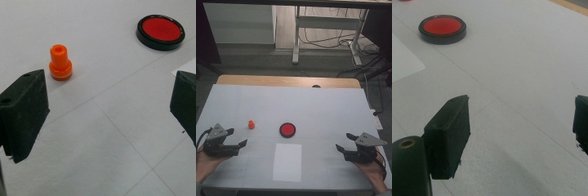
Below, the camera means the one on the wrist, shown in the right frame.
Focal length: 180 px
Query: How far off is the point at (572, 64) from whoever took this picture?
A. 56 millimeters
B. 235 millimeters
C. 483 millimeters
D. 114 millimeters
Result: B. 235 millimeters
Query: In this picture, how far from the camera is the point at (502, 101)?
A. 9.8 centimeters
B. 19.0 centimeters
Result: B. 19.0 centimeters
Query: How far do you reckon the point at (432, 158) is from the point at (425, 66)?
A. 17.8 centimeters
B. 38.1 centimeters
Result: A. 17.8 centimeters
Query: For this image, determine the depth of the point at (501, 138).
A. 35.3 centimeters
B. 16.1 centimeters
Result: B. 16.1 centimeters
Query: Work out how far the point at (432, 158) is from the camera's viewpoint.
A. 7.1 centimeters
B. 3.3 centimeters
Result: A. 7.1 centimeters
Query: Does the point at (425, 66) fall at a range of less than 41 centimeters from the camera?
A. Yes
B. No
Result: A. Yes
